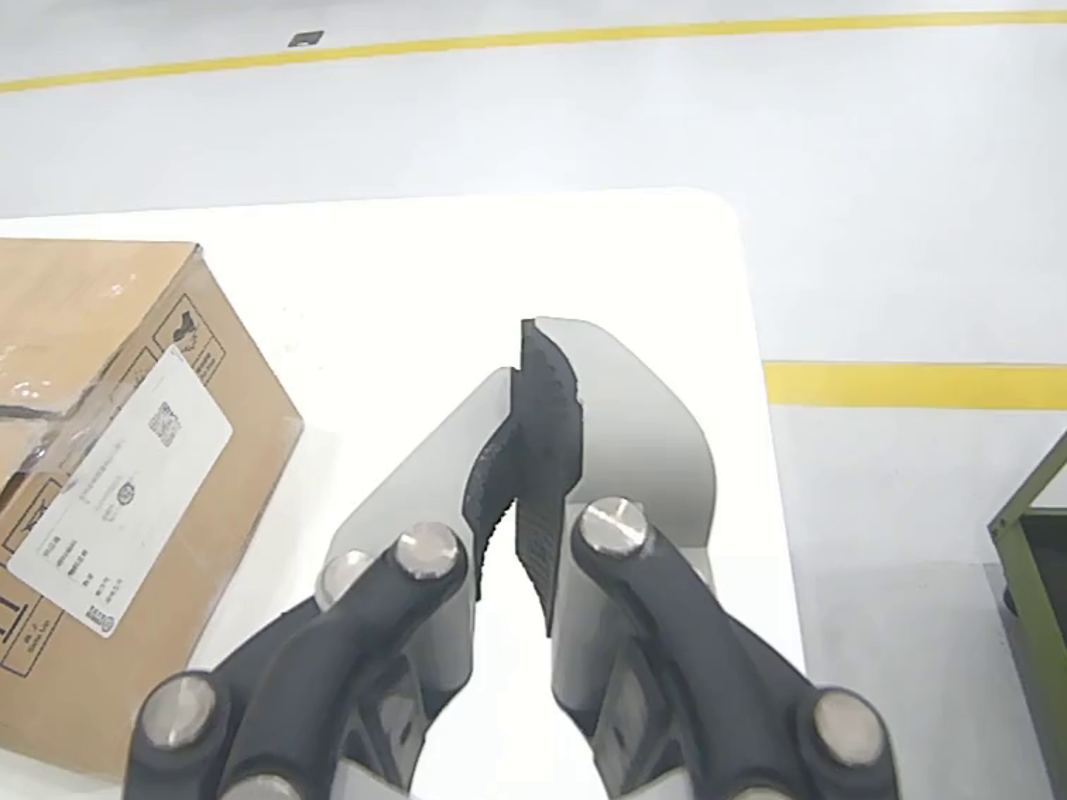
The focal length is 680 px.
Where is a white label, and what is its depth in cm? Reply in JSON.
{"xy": [105, 529], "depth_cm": 32.0}
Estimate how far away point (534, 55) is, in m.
2.081
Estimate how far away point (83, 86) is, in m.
2.400
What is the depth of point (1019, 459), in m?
1.039
